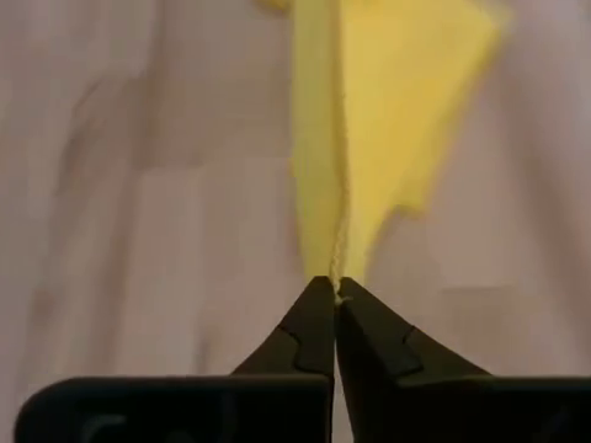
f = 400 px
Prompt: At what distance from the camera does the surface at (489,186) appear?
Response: Estimated at 0.25 m.

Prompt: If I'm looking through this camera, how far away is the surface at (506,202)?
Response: Looks like 0.25 m.

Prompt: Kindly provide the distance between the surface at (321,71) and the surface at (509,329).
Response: Looks like 0.20 m.

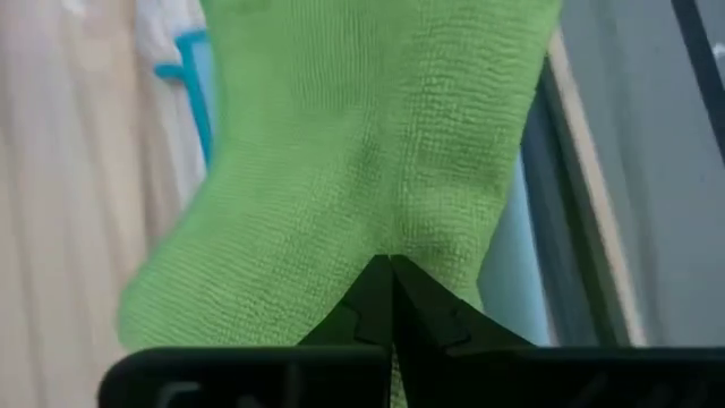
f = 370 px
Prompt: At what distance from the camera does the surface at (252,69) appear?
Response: Estimated at 0.15 m.

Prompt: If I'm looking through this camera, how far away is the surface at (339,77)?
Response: Looks like 0.13 m.

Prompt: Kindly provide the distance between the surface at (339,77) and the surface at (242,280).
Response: Looks like 0.08 m.

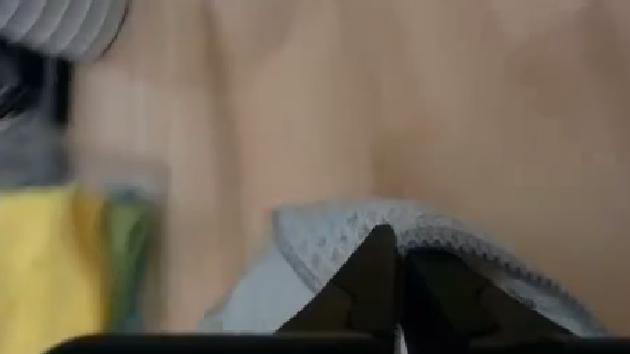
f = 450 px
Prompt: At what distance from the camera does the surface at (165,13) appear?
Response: Estimated at 0.46 m.

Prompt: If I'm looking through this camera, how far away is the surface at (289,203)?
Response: Looks like 0.30 m.

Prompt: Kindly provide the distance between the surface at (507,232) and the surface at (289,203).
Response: Looks like 0.15 m.

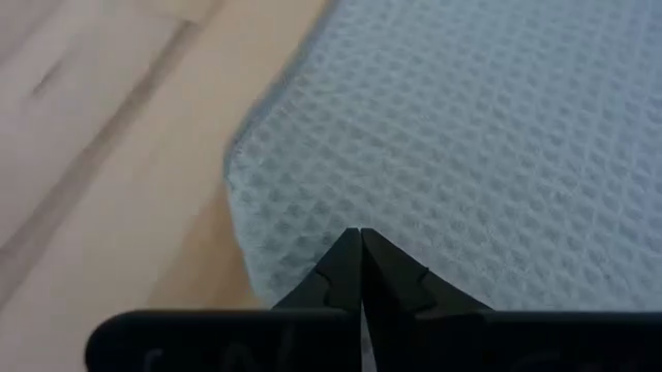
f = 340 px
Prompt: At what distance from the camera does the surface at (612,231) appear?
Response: Estimated at 0.11 m.

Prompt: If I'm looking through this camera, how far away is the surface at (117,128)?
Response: Looks like 0.13 m.

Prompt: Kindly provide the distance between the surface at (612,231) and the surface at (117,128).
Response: Looks like 0.19 m.

